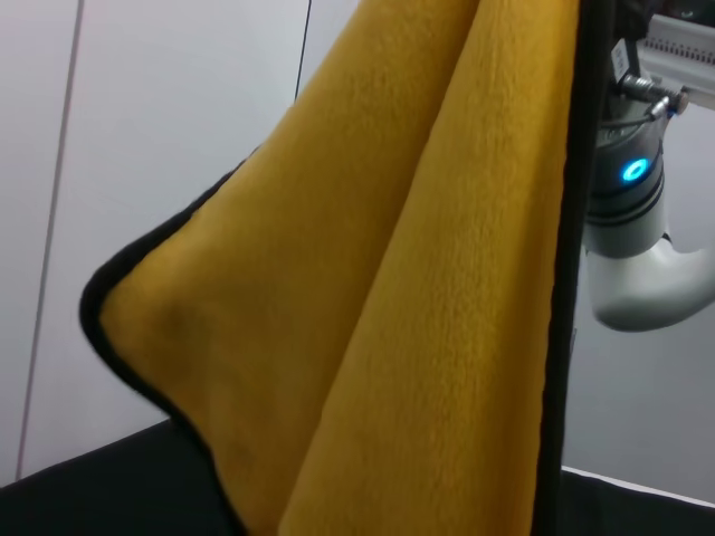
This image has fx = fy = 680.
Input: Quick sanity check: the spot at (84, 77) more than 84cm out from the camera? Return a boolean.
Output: false
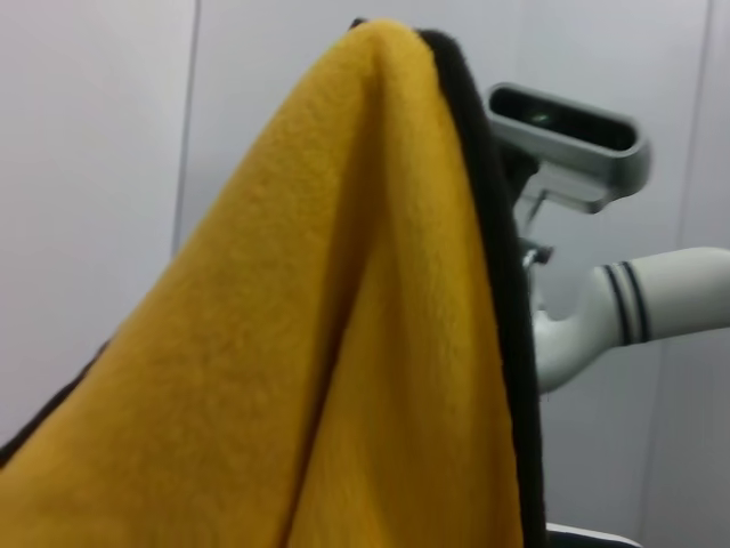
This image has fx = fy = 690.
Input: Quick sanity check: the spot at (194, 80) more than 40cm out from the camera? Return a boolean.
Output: true
